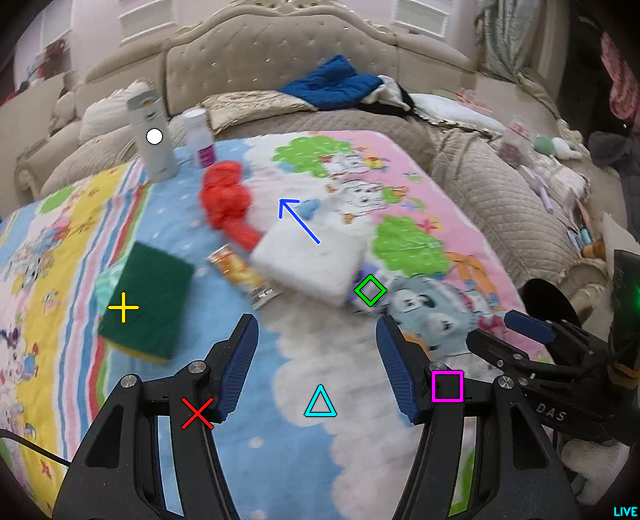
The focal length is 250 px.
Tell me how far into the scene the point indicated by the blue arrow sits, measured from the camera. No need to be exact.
31 cm.

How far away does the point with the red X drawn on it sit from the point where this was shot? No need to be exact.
5 cm.

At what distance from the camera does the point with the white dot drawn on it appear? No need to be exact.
29 cm.

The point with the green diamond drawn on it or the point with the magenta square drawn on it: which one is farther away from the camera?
The point with the green diamond drawn on it.

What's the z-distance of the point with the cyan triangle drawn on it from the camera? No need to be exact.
16 cm.

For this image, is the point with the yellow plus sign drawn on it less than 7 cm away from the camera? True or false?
False.

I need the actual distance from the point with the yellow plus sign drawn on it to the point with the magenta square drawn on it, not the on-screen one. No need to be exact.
22 cm.

